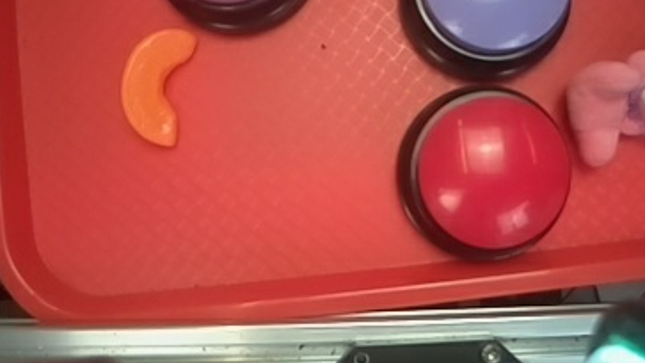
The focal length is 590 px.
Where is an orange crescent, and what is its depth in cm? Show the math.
Location: (159, 86)
Edges: (143, 138), (165, 30)
Size in pixels = √((165 - 143)² + (138 - 30)²) = 110 px
True size ≈ 5.6 cm
Distance = focal length × true size / size in pixels = 590 × 5.6 / 110 = 30.0 cm
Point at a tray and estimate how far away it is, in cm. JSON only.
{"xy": [16, 248], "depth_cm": 28.8}
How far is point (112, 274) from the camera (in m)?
0.298
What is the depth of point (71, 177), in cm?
30.0
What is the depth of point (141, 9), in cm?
30.4
